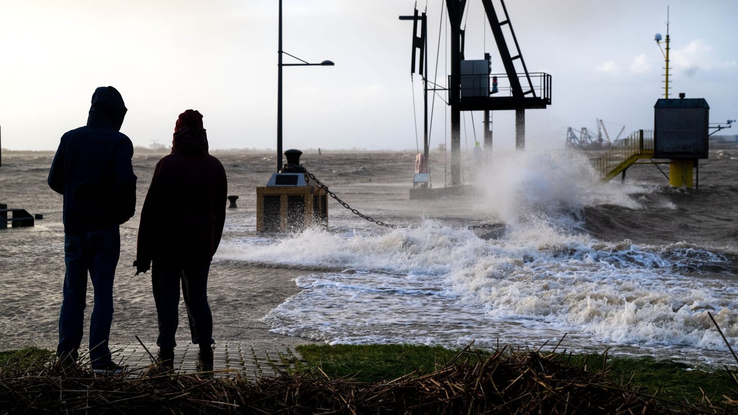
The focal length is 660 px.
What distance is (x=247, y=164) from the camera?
79.5 m

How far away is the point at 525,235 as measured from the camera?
1480 centimetres

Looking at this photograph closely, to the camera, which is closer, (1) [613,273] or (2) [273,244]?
(1) [613,273]

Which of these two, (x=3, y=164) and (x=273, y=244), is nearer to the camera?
(x=273, y=244)

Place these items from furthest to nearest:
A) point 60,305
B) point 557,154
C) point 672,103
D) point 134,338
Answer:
point 672,103 → point 557,154 → point 60,305 → point 134,338

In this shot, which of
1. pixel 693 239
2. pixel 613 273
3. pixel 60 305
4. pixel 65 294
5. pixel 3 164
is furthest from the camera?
pixel 3 164

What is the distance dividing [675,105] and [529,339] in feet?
106

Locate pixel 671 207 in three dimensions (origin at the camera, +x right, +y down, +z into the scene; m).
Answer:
(13.09, -0.02, 28.47)

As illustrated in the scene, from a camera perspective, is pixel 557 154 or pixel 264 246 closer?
pixel 264 246

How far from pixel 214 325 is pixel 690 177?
117 feet

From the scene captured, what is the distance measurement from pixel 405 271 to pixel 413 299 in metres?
2.46

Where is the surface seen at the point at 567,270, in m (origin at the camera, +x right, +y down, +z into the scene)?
(3.19, 1.02, 10.58)

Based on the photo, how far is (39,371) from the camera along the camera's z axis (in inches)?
105

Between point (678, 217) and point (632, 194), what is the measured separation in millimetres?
10038

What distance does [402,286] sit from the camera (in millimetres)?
9508

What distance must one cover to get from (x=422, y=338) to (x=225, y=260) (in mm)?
6349

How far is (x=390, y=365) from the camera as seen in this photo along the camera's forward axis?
4793 millimetres

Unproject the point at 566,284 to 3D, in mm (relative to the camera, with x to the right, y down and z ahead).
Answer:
(2768, 1084, 9211)

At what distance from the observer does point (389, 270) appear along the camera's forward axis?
11070 mm

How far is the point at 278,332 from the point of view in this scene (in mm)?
6469

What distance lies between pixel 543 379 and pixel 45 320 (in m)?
6.18

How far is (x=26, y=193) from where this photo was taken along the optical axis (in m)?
35.3

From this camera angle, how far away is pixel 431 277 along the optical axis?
1048 centimetres
